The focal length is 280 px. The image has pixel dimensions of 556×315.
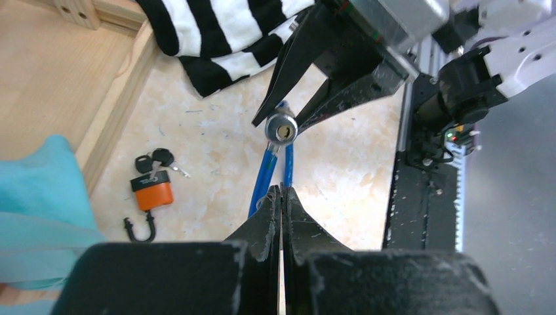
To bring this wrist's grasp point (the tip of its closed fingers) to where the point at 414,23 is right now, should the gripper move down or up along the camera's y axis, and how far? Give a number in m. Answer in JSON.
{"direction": "up", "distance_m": 0.076}

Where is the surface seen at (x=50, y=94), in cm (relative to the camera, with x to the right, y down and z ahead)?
(-31.7, -8.6, 38.1)

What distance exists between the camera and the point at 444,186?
47.6 cm

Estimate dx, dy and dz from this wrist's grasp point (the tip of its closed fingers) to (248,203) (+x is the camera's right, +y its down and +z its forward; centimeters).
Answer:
(-4.7, 4.6, 24.9)

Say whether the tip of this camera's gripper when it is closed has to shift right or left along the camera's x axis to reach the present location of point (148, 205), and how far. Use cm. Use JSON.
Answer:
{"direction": "left", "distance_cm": 16.8}

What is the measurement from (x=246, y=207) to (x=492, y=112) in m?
0.523

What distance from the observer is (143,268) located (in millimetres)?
34

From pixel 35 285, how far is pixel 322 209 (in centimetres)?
33.3

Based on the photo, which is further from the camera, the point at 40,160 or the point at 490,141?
the point at 490,141

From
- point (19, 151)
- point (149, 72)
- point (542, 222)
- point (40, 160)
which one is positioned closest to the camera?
point (40, 160)

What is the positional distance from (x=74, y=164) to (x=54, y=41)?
225 millimetres

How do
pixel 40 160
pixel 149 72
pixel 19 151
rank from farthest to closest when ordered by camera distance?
pixel 149 72 > pixel 19 151 > pixel 40 160

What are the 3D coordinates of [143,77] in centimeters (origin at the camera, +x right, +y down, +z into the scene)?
(-20.2, -11.6, 40.8)

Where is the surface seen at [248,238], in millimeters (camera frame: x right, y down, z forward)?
(-10, 24, 83)

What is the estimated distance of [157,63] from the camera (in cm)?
43.7

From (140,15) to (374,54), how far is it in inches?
14.60

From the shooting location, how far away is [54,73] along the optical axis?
391 millimetres

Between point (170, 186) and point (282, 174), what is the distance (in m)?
0.157

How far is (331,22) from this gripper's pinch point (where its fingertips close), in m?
0.105

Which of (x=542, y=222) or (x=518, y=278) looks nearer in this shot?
(x=518, y=278)

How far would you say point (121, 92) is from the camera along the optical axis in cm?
35.7

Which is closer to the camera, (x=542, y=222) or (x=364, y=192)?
(x=364, y=192)

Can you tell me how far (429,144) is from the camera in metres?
0.485

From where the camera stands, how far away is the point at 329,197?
430 mm

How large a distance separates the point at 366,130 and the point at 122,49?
0.408 meters

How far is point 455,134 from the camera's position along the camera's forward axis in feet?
1.704

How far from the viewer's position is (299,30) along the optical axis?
7.10 inches
